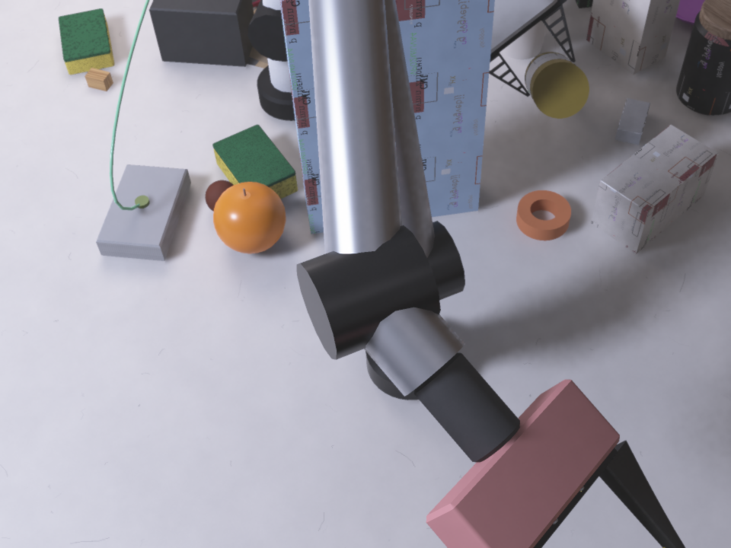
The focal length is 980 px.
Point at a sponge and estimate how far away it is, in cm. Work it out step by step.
Position in the image: (85, 41)
Edge pixels: (61, 46), (109, 37)
Span in pixels = √((109 − 61)² + (46 − 37)²) = 49 px
Actual span ≈ 6.3 cm
Depth = focal length × actual span / span in pixels = 980 × 6.3 / 49 = 126.0 cm
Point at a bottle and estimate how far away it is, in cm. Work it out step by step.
Position in the image: (557, 85)
Edge pixels: (536, 104), (575, 65)
Span in pixels = √((575 − 536)² + (104 − 65)²) = 55 px
Actual span ≈ 5.7 cm
Depth = focal length × actual span / span in pixels = 980 × 5.7 / 55 = 101.6 cm
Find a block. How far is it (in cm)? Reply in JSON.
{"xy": [99, 79], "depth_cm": 129.0}
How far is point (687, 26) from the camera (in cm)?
133.9
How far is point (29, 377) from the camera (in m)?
1.032
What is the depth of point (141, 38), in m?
1.368
